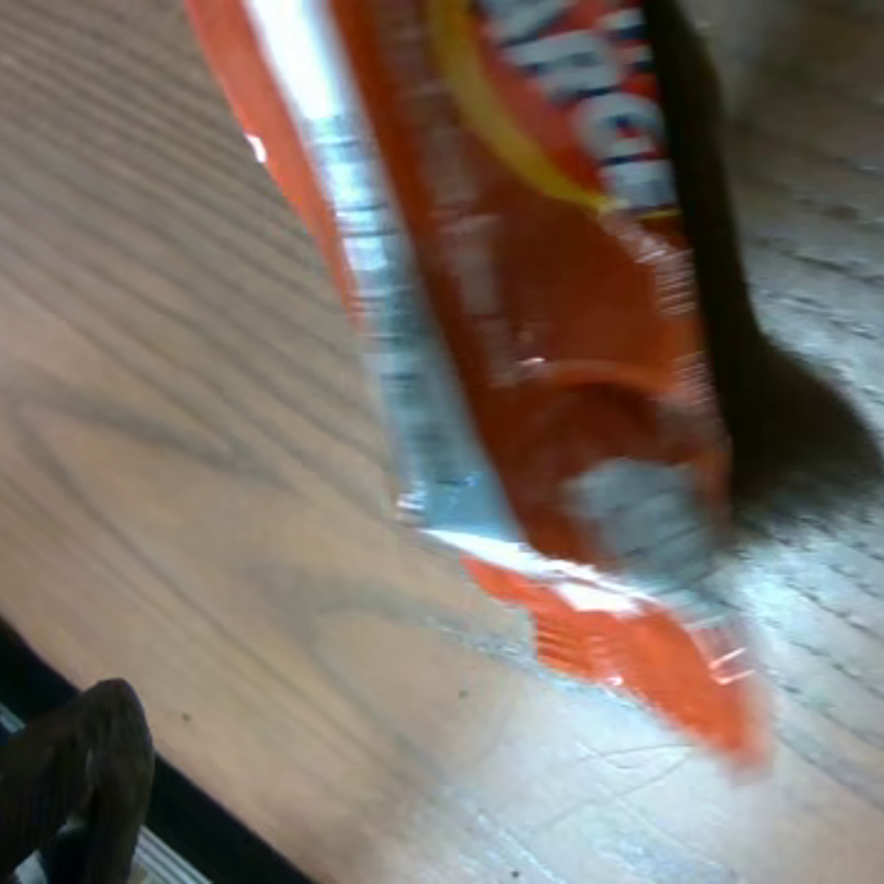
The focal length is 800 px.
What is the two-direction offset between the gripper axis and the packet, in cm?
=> Shift 0.7cm left and 6.8cm up.
